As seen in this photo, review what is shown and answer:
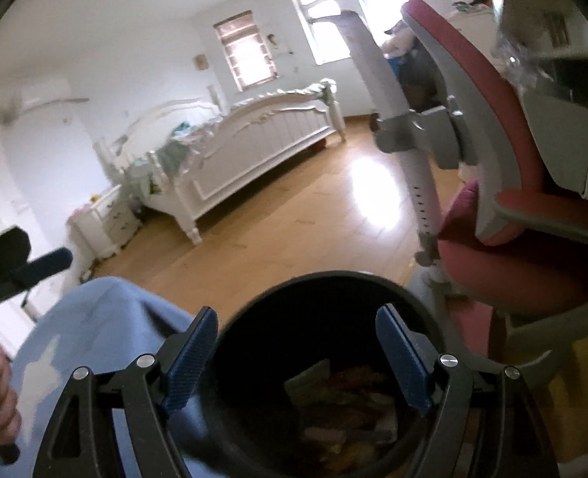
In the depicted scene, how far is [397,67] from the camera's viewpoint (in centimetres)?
176.2

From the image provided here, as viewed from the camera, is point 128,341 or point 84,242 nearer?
point 128,341

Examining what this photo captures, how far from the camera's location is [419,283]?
0.69 meters

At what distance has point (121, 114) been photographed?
2.48 m

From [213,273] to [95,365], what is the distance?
1.16m

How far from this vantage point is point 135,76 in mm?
2427

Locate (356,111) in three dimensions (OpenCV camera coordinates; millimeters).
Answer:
(879, -1818, 3129)

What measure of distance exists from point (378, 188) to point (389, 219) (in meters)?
0.37

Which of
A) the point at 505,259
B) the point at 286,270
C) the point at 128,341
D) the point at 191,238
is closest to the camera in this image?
the point at 128,341

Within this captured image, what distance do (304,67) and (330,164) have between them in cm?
224.7

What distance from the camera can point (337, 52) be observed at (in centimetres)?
274.6

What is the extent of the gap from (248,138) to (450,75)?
171.3cm

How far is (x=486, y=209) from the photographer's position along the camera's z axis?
27.4cm

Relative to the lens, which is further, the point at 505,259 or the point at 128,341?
the point at 505,259

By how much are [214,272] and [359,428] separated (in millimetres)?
1109

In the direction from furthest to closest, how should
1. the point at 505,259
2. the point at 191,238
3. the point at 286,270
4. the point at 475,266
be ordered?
the point at 191,238
the point at 286,270
the point at 475,266
the point at 505,259

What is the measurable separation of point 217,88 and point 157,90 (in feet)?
3.36

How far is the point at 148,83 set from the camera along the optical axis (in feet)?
8.55

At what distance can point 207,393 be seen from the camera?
0.24 metres

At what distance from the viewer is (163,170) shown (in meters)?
1.34

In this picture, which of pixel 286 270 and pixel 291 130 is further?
pixel 291 130

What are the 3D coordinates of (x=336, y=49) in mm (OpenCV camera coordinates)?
(600, -2678, 2712)

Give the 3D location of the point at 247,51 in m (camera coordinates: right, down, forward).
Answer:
(-0.752, -3.035, 3.137)
